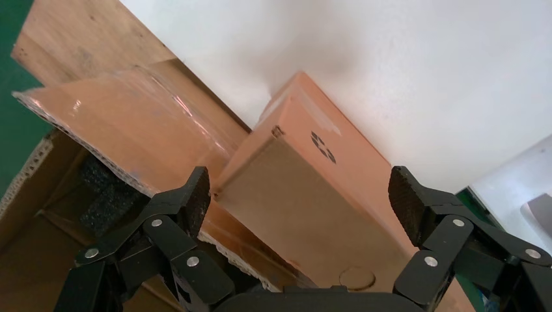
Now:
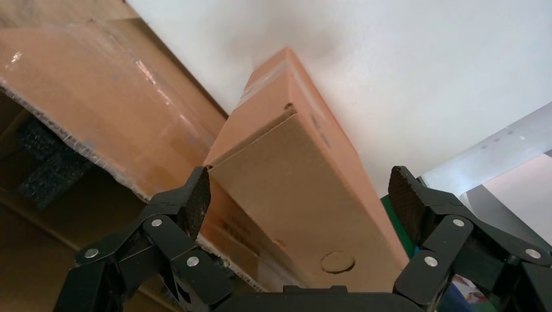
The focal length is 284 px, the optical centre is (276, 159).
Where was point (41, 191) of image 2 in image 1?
[98, 220]
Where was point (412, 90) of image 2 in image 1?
[442, 98]
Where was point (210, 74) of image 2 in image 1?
[239, 102]
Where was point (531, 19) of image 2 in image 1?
out of view
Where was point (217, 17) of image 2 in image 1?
[242, 51]
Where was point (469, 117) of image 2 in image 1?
[511, 120]
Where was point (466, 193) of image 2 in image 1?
[527, 204]
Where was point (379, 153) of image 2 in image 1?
[414, 164]
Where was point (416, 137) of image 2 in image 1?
[453, 145]
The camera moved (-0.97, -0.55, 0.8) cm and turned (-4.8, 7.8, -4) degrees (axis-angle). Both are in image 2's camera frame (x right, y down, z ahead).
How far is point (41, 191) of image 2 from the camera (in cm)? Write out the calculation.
Match in image 1: (98, 220)
Lens distortion: small
With the camera's turn undone = (98, 220) rotated by (4.8, -7.8, 4) degrees = (38, 185)
Shift in y = 185 - 191 = -6 px, too small to triangulate
Estimated depth: about 35.5 cm
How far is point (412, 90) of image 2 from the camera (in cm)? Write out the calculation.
Match in image 1: (442, 98)
Lens distortion: small
With the camera's turn undone = (442, 98) rotated by (4.8, -7.8, 4) degrees = (401, 88)
Shift in x = 401 - 412 = -11 px
Pixels from centre = 401 - 276 = 125 px
Depth = (focal length * move right - pixels from centre * move ahead) / shift = (284 * (-0.97) - 125 * 0.8) / (-11) = (-275.48 - 100) / (-11) = -375.48 / (-11) = 34.1 cm
